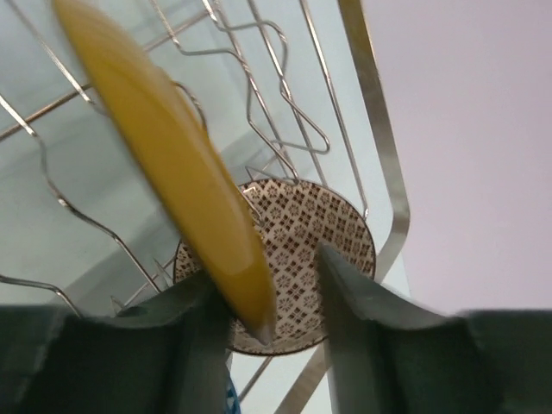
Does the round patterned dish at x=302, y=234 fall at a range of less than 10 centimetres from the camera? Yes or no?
No
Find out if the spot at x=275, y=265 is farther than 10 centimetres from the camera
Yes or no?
Yes
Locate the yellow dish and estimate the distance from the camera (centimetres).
x=165, y=165, 7.4 centimetres
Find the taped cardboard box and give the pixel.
Not visible
